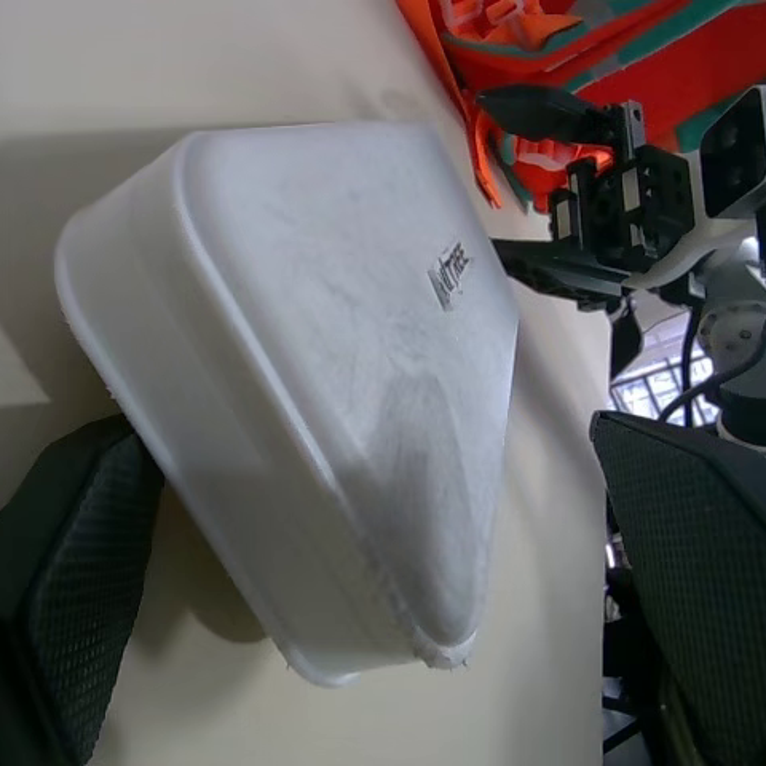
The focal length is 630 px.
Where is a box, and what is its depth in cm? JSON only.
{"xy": [302, 350], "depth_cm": 7.6}
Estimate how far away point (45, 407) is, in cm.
9.1
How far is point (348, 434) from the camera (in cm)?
7.7
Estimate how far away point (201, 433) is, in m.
0.078
